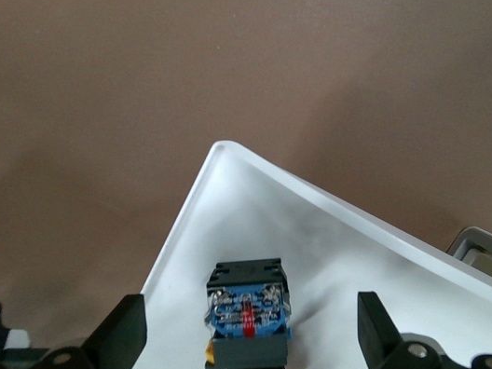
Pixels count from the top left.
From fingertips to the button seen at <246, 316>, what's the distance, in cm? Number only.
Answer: 1.2
